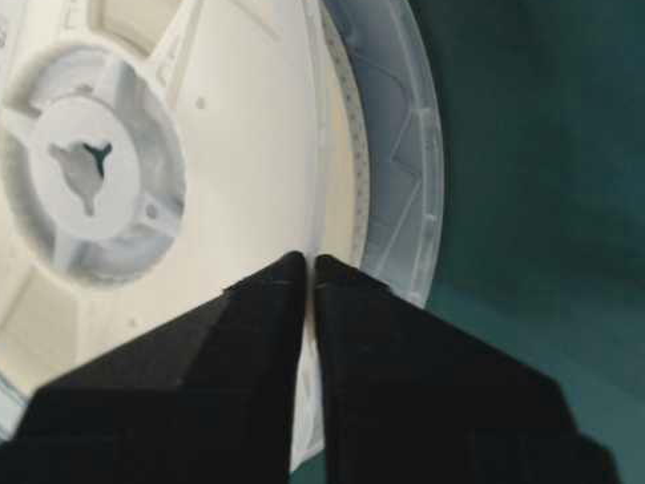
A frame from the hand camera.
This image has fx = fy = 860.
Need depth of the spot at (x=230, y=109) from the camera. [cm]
The camera is separated from the spot at (x=230, y=109) by 17.5 cm.
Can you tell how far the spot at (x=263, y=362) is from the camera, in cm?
Measured from the camera, the spot at (x=263, y=362) is 10.8 cm away.
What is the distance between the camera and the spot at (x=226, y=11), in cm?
The spot at (x=226, y=11) is at a depth of 17.0 cm.
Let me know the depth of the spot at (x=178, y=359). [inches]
The camera is separated from the spot at (x=178, y=359) by 3.8 in.
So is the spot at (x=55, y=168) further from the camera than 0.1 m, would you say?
yes
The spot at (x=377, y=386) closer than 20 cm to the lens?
yes
